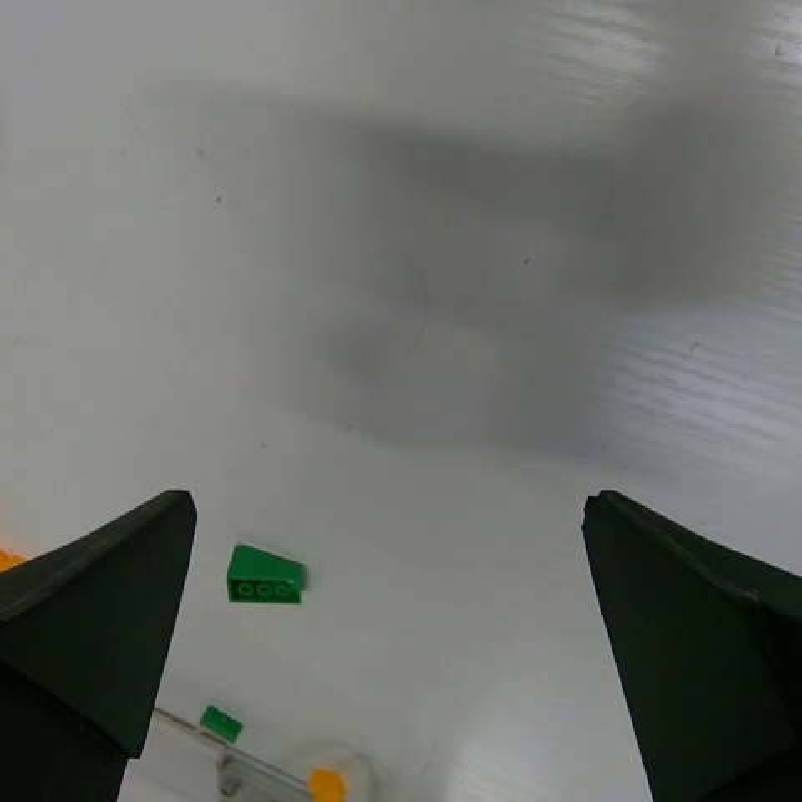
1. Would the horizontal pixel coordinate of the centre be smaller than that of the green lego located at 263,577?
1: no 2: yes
1
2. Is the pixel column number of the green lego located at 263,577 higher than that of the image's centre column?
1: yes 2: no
2
